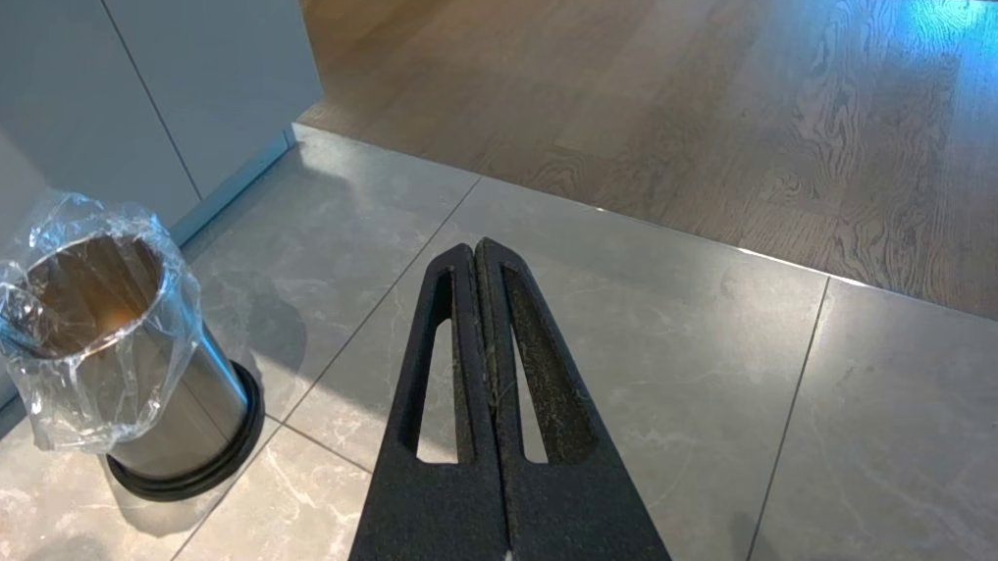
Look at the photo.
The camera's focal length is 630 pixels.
Q: Estimate the physical length of the trash bin at (135, 392) from the picture. No need to be exact. Tell me briefly.
A: From one end to the other, the trash bin at (135, 392) is roughly 16 inches.
Q: So how far away from us is the trash bin at (135, 392) in this picture? No need to be exact. Tell me briefly.
A: The camera is separated from the trash bin at (135, 392) by 25 inches.
